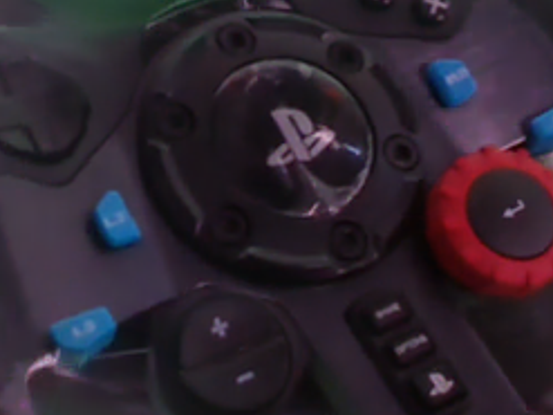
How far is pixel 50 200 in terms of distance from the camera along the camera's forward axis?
0.21 m

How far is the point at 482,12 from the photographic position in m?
0.26

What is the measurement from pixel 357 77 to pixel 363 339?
0.06 meters

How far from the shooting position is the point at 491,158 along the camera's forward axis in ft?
0.77

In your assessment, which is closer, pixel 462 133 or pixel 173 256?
pixel 173 256

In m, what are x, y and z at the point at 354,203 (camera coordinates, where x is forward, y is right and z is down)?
(0.229, 0.017, -0.001)

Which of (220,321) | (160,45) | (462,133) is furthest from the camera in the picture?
(462,133)

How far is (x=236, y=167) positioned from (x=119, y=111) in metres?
0.03

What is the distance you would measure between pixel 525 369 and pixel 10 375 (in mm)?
168

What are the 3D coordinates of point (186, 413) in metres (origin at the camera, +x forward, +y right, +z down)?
(0.202, -0.018, 0.042)

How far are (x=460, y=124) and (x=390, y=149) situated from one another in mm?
26

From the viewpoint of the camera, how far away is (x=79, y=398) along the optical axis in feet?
0.97

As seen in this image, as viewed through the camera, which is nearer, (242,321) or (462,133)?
(242,321)

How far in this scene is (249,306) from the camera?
209 mm

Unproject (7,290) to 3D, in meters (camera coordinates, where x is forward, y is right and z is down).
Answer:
(0.203, -0.055, 0.017)

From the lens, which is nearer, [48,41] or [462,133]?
[48,41]

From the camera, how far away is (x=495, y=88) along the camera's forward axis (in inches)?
10.15

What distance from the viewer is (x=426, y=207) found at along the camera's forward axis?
235mm

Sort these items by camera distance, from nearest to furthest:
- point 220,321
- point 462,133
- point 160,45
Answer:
point 220,321
point 160,45
point 462,133

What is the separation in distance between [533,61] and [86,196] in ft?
0.40

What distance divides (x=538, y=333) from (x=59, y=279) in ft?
0.53

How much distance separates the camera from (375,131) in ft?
0.78

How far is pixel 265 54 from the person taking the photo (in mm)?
235
